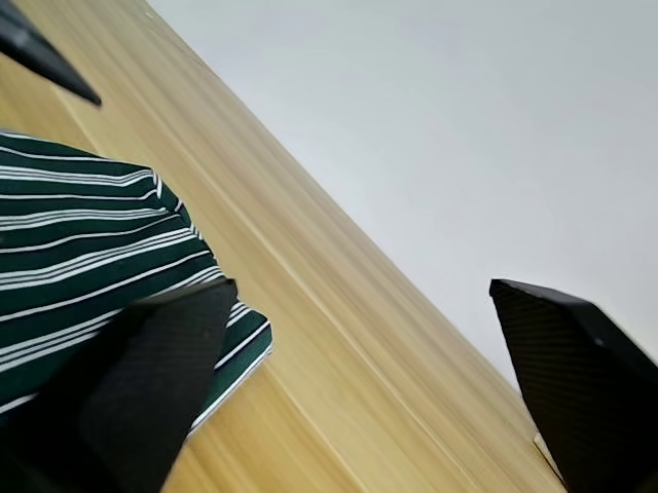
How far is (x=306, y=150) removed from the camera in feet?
2.077

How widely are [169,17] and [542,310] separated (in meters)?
0.890

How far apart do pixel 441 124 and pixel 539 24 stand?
0.188 meters

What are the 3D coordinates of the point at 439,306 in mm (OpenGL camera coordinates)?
(201, -79, -614)

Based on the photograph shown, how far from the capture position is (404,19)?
0.520 metres

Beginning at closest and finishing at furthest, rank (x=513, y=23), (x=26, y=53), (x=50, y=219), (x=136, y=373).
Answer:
(x=136, y=373) < (x=26, y=53) < (x=50, y=219) < (x=513, y=23)

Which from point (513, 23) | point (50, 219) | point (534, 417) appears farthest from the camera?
point (513, 23)

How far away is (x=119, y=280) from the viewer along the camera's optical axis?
0.614ft

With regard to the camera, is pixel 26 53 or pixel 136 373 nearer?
pixel 136 373

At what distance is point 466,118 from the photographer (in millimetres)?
523

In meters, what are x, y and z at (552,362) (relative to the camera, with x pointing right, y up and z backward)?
(0.047, -0.021, -0.068)

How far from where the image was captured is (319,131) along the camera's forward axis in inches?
24.13

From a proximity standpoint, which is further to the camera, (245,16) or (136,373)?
(245,16)

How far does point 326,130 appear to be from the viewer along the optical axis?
60.7cm

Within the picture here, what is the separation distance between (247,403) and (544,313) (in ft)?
0.600

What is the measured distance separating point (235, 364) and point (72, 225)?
0.132 m

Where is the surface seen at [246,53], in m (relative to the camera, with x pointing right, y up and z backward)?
(-0.181, 0.424, -0.623)

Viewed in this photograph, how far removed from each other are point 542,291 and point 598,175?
1.843 feet

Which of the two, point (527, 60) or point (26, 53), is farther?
point (527, 60)

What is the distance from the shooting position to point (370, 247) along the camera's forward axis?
1.989ft

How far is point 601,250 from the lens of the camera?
508 mm

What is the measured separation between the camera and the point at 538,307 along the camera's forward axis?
7.1 centimetres

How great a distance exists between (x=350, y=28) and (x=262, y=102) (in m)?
0.213
